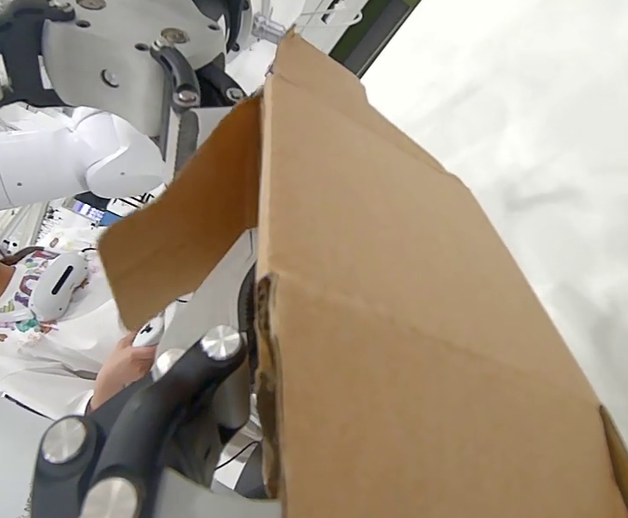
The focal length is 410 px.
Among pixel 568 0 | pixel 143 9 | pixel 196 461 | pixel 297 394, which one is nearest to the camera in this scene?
pixel 297 394

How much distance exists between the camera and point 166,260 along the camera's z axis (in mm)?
156

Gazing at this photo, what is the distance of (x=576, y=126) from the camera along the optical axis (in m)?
0.26

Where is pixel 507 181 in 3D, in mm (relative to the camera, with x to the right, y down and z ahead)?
(140, -57, 298)

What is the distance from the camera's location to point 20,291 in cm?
83.9

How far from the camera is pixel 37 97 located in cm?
16.3

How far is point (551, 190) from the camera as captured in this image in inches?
10.47

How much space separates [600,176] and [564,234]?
0.128ft

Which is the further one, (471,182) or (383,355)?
(471,182)

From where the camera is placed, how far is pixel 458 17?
41.6 centimetres

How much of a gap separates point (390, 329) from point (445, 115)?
1.202ft

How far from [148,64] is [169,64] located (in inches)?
0.46

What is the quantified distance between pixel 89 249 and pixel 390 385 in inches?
40.26

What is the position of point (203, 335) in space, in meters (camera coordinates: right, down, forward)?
(-0.024, 0.015, 0.086)

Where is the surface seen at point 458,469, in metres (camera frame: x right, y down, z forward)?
(0.022, 0.033, 0.067)

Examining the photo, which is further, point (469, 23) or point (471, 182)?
point (469, 23)

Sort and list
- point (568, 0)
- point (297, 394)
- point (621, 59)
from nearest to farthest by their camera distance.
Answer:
point (297, 394), point (621, 59), point (568, 0)

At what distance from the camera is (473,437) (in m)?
0.07

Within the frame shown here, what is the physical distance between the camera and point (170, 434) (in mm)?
70

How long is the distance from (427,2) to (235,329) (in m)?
0.55

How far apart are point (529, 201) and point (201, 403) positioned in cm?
26.9

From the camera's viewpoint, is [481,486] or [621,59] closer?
[481,486]

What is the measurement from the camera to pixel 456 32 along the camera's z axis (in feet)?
1.35
